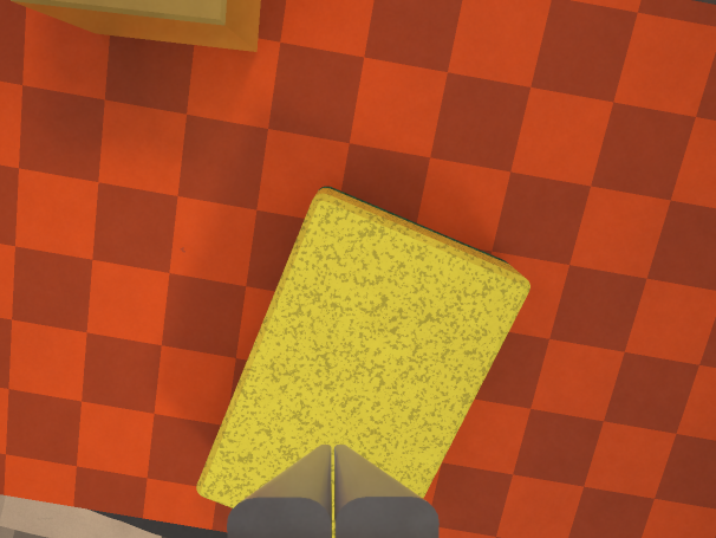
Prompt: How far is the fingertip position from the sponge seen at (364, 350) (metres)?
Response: roughly 0.047 metres

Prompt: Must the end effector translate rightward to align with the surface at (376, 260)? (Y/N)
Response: Y

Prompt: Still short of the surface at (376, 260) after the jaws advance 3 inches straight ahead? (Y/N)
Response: N

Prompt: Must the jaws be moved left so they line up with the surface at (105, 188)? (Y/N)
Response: Y

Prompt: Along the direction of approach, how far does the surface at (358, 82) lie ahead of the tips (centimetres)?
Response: roughly 7.2 centimetres

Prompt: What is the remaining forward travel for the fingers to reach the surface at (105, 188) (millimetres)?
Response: roughly 75 millimetres

